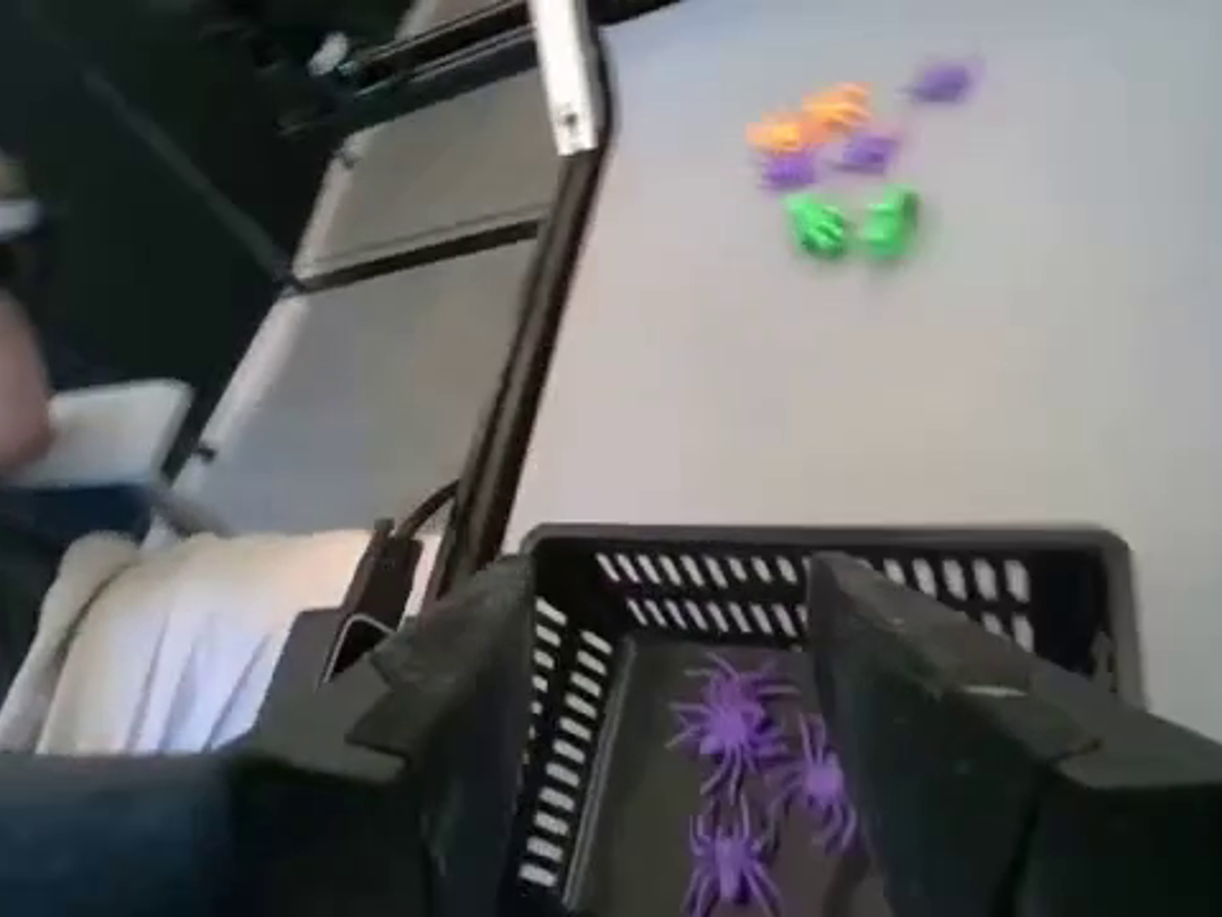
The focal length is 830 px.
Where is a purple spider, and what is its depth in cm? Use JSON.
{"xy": [731, 849], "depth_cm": 22.3}
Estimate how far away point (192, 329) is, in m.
1.888
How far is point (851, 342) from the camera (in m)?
0.303
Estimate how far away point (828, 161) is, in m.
0.357
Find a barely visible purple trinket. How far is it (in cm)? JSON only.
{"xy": [866, 149], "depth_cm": 35.1}
